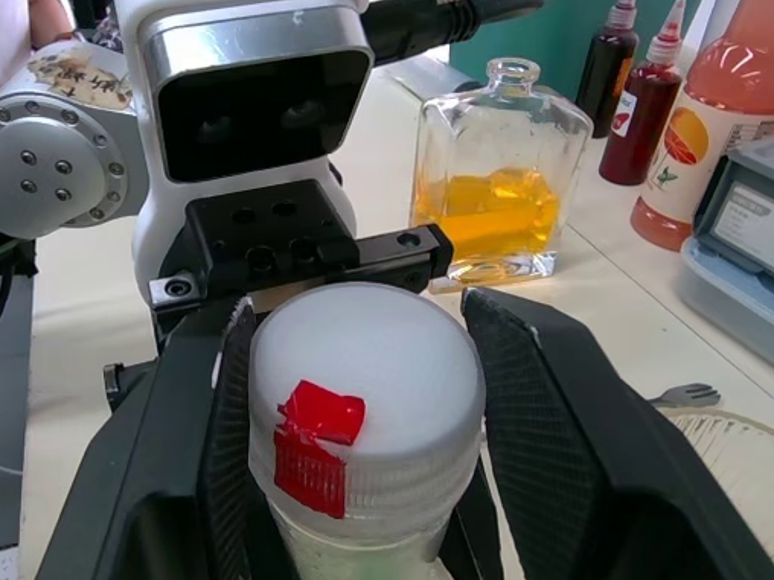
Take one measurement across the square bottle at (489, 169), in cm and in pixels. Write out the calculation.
Real size ≈ 9.8 cm
Opposite edges: (418, 148), (570, 193)
Apparent size = √((570 - 418)² + (193 - 148)²) = 159 px
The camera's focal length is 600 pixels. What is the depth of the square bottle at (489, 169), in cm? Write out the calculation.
Depth = focal length × real size / apparent size = 600 × 9.8 / 159 = 37.0 cm
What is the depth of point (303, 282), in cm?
13.5
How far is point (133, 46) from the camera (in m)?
0.10
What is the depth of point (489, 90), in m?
0.35
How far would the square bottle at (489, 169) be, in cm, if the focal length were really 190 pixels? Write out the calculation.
Depth = focal length × real size / apparent size = 190 × 9.8 / 159 = 11.7 cm
